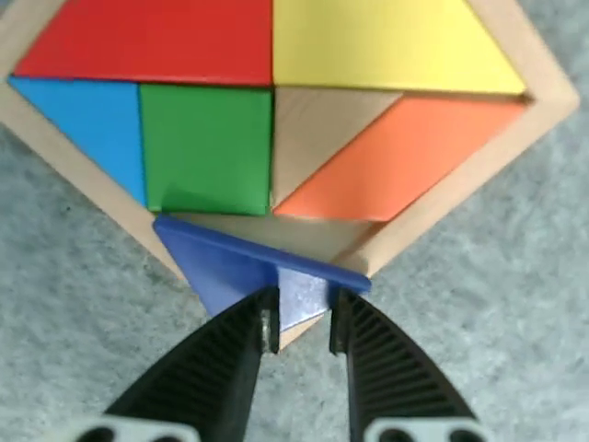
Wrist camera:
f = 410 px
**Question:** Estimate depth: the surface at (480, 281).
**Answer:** 14.0 cm

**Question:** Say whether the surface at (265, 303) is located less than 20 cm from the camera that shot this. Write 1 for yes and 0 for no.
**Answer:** 1

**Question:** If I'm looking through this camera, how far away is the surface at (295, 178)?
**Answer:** 12.1 cm

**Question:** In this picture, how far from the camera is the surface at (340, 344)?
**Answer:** 11.5 cm

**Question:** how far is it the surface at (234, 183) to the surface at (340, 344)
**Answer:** 5.5 cm

